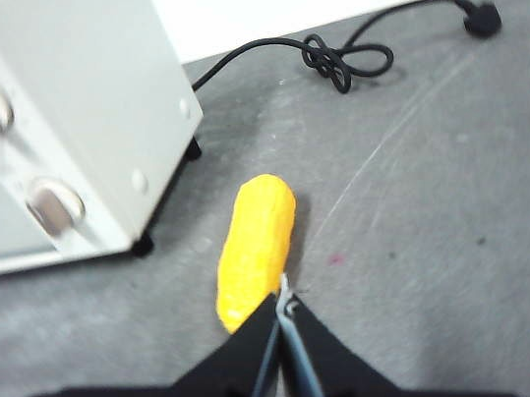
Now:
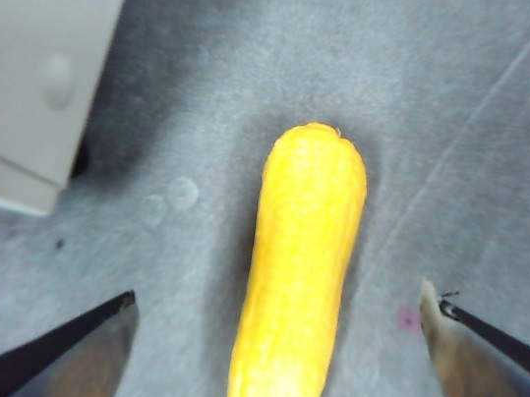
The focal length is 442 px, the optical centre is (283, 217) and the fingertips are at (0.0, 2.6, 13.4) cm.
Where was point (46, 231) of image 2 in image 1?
[126, 281]
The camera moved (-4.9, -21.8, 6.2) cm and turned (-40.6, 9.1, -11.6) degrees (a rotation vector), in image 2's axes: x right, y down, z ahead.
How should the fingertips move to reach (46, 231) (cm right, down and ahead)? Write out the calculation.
In image 1: (126, 281)
Lens distortion: small
With the camera's turn undone = (126, 281) rotated by (40.6, -9.1, 11.6) degrees = (20, -129)
Parallax in y = -129 - 231 = -360 px
Pixels from centre = -129 - 217 = -346 px
Depth = (focal length * move down - pixels from centre * move ahead) / parallax = (442 * (-21.8) - (-346) * 6.2) / (-360) = (-9635.6 - (-2145.2)) / (-360) = -7490.4 / (-360) = 20.8 cm
Right of the camera ≈ -11.0 cm
Down from the camera ≈ 0.6 cm
From the fingertips = (right, down, depth) - fingertips = (-11.0, 0.6, 20.8) - (0.0, 2.6, 13.4) = (-11.0, -2.0, 7.4) cm
Between the fingers? no
